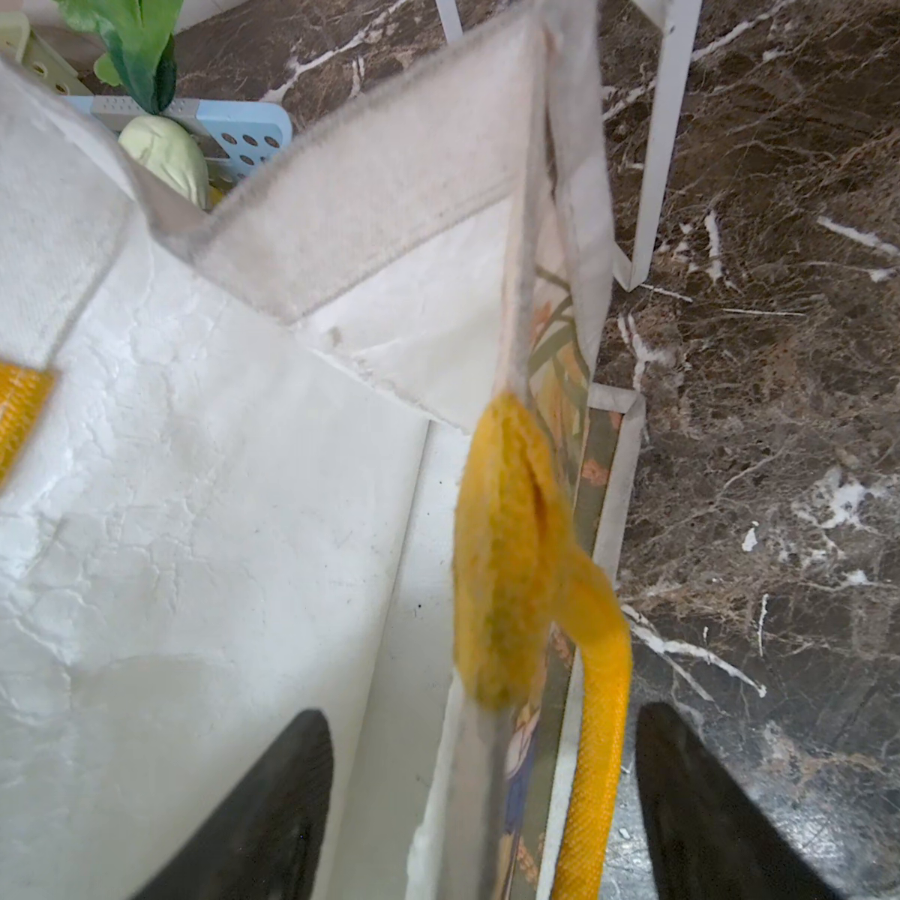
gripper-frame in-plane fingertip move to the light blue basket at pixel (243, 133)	130 millimetres to the left, 105 millimetres up
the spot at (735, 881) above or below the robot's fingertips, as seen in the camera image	below
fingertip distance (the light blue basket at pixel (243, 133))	314 millimetres
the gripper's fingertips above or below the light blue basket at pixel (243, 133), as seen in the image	below
